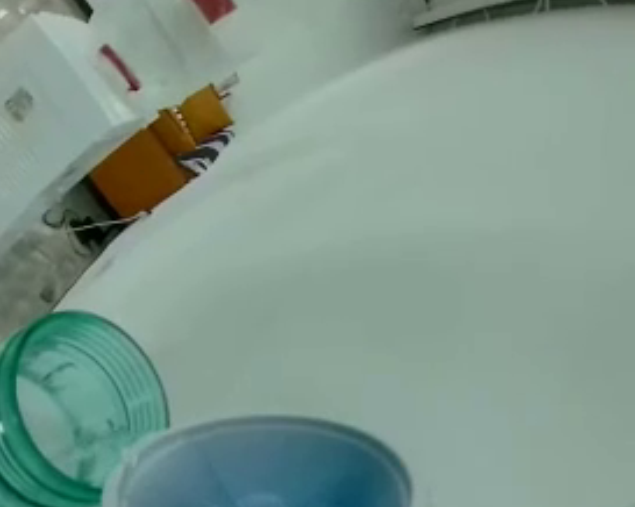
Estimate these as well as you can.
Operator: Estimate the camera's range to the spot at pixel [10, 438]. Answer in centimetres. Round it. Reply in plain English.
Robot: Seen from the camera, the spot at pixel [10, 438] lies at a depth of 7cm.
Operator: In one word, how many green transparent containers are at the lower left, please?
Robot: One
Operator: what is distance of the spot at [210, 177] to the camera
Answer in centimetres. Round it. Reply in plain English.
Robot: The photo places the spot at [210, 177] at a depth of 141cm.
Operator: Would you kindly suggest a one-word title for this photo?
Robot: Containers
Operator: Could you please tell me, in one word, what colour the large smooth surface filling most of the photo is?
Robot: White
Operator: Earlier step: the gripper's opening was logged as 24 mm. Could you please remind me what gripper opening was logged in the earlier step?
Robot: 24 mm
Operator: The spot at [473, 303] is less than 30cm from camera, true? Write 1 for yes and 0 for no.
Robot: 1
